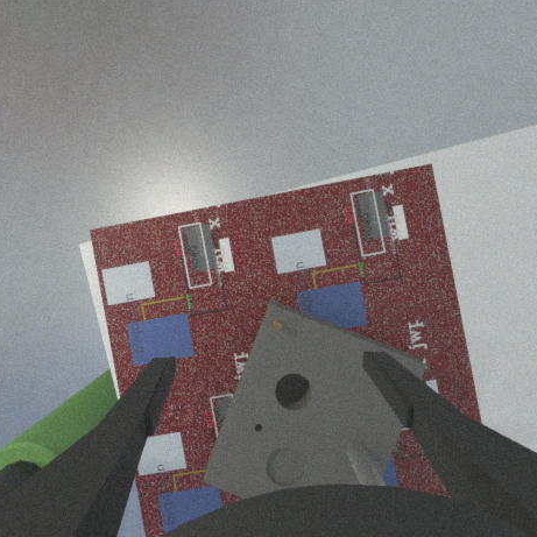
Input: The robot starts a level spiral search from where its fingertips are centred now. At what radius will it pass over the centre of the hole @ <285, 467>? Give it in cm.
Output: Roughly 14.7 cm
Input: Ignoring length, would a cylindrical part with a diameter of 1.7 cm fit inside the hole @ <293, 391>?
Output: Yep
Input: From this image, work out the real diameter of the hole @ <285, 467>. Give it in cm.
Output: Roughly 3.5 cm
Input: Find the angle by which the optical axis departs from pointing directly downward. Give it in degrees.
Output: Roughly 2 deg
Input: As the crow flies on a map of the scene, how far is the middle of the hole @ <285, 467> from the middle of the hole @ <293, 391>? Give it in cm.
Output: Roughly 6.8 cm
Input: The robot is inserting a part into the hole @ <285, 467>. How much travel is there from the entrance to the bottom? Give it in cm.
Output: Roughly 0.4 cm
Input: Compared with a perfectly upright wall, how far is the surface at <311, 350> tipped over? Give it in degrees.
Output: Roughly 90 deg
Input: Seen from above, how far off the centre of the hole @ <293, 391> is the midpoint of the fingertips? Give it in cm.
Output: Roughly 8.3 cm
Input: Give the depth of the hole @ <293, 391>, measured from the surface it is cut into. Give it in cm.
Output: Roughly 2.8 cm
